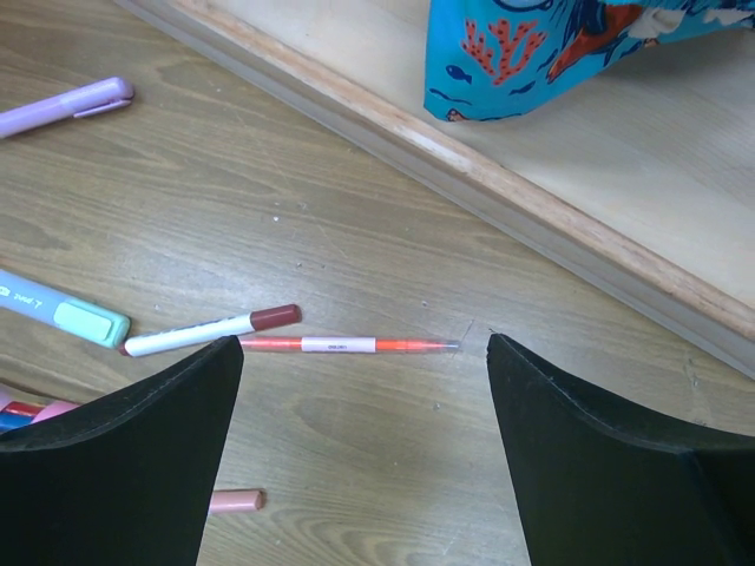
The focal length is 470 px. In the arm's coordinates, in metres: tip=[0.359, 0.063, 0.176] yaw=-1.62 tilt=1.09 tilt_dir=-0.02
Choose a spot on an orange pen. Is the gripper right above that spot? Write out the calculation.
Orange pen: pixel (347, 346)
Where the gripper would land: (385, 367)
Error right in the image: about -0.024 m
Error up in the image: about 0.014 m
Image right, in the arm's axes = (cos(yaw), sin(yaw)) = (cos(-1.62), sin(-1.62)) = (-0.049, -0.999)
Image up, in the arm's axes = (-sin(yaw), cos(yaw)) = (0.999, -0.049)
Move = error right * image right + error up * image up = -0.024 * (-0.049, -0.999) + 0.014 * (0.999, -0.049) = (0.015, 0.023) m
New position = tip + move = (0.359, 0.063) + (0.015, 0.023) = (0.374, 0.086) m
Distance to move = sqrt(0.015^2 + 0.023^2) = 0.027 m
Lined up (within 0.02 m)? 0.027 >= 0.02, so no
